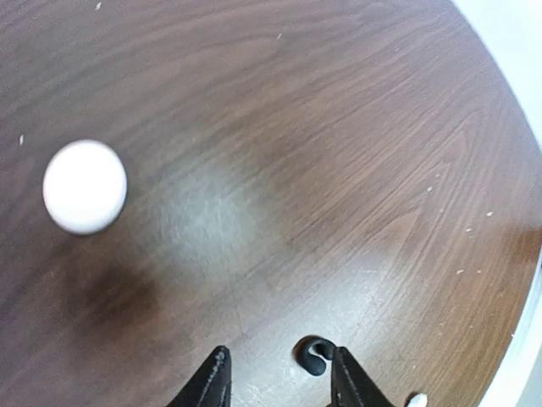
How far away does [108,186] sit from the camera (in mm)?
131

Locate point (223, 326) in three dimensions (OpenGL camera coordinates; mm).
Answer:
(-32, -67, -157)

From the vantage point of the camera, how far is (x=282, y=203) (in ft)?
0.602

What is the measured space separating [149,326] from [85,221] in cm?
6.7

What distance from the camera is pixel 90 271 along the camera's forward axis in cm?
13.4

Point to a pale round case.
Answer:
(85, 186)

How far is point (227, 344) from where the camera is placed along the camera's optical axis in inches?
6.12

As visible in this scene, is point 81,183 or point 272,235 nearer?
point 81,183

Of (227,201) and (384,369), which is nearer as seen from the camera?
(227,201)

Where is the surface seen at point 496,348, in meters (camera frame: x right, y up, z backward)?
(0.278, -0.174, -0.261)

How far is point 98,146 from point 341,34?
23.4 centimetres

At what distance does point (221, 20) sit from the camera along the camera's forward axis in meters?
0.190

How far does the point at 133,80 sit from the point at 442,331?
1.072 feet

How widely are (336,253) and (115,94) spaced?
18.3 cm

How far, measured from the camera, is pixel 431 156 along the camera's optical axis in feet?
0.825

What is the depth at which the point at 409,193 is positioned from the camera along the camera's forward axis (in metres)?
0.229

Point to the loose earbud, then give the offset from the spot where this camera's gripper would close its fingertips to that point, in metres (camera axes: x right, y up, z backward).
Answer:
(313,356), offset (0.022, -0.041, -0.077)

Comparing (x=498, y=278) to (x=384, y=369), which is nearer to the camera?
(x=384, y=369)

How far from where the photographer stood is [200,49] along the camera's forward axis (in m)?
0.179
